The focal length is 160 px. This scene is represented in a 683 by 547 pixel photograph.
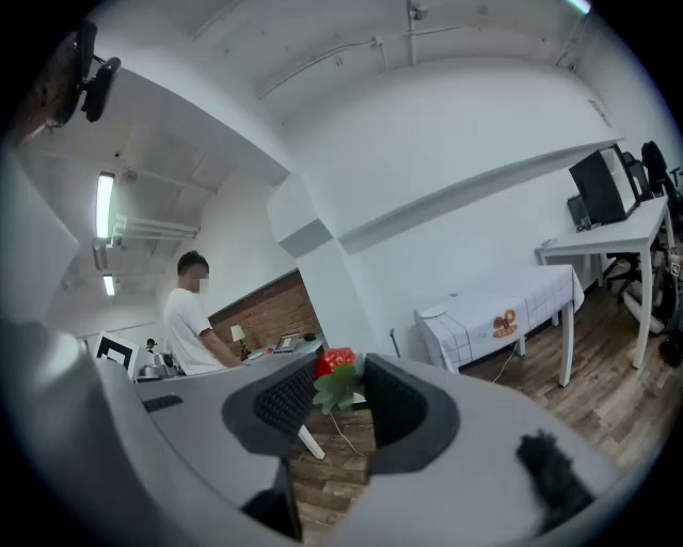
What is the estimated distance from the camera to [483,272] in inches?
40.08

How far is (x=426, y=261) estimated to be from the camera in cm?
116.9

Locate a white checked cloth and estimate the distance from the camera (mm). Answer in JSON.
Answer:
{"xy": [485, 308], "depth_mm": 568}

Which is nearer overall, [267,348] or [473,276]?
[473,276]

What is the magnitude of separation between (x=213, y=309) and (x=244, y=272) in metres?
0.921

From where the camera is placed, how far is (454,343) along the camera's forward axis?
51.6 cm

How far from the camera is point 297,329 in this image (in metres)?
1.604

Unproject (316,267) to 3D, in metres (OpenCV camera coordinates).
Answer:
(-0.213, -0.045, 1.280)

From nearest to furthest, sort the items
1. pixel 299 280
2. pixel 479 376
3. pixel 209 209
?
1. pixel 479 376
2. pixel 299 280
3. pixel 209 209

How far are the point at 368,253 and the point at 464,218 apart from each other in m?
0.833

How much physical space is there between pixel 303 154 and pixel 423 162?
3.571 feet

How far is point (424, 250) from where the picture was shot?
46.11 inches

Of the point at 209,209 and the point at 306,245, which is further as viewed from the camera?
the point at 209,209

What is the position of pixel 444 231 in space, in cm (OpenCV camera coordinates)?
(79.1, -32.6, 111.2)

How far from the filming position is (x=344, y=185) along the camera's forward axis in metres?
1.216

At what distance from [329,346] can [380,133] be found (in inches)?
74.31

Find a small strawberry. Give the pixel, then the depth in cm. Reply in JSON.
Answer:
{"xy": [335, 361], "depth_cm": 10.3}

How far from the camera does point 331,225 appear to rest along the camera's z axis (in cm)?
124.5

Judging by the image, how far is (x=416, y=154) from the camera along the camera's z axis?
1025 mm

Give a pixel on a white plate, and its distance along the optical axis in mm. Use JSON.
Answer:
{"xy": [433, 314], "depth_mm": 781}
